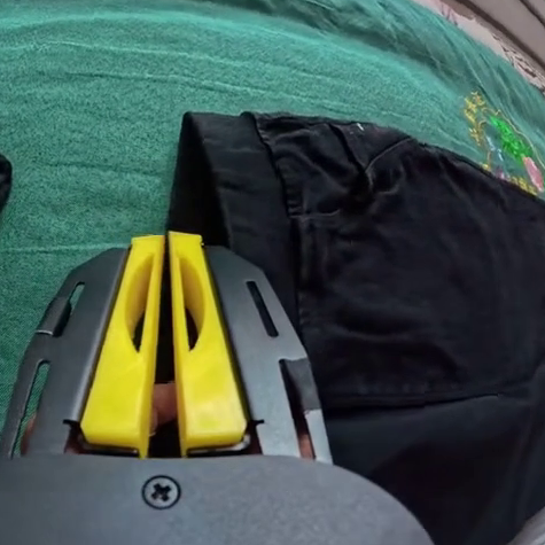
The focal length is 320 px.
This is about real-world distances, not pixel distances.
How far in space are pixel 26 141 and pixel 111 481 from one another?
275mm

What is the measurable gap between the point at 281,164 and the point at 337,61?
0.250 m

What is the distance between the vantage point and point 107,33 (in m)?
0.260

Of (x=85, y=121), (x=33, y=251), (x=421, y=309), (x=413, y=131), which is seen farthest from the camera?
(x=413, y=131)

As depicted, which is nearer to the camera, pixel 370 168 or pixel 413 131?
pixel 370 168

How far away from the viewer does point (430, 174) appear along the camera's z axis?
13.57 inches

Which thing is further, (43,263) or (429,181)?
(429,181)

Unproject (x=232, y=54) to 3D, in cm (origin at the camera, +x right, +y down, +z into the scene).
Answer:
(-3.1, -24.2, 31.1)

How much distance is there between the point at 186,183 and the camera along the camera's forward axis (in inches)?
9.41

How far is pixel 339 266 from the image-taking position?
257 millimetres

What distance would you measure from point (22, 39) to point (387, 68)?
0.500 metres

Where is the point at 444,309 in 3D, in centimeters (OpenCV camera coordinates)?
(17.0, 3.7, 30.3)

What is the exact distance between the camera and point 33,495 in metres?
0.039

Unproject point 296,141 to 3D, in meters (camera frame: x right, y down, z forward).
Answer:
(0.024, -0.108, 0.263)

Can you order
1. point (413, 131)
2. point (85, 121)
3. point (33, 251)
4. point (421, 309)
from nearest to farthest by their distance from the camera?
point (33, 251), point (85, 121), point (421, 309), point (413, 131)

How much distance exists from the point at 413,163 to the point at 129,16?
0.369 m

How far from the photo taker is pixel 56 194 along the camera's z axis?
202mm

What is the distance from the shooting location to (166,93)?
0.263 metres

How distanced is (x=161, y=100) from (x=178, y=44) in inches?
3.75

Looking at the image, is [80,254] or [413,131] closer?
[80,254]

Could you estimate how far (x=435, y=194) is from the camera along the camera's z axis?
0.342 metres

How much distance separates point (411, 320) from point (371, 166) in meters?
0.140

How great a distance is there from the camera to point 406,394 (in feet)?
0.870
